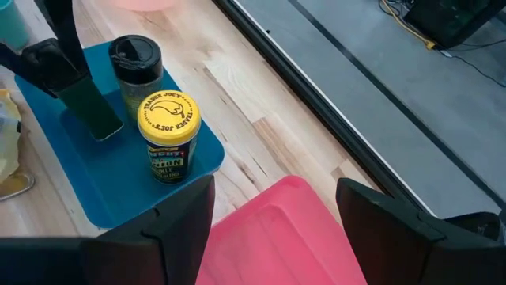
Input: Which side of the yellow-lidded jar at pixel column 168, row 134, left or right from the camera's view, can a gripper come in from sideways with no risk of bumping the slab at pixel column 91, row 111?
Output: right
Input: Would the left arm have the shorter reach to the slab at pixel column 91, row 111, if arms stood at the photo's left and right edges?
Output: yes
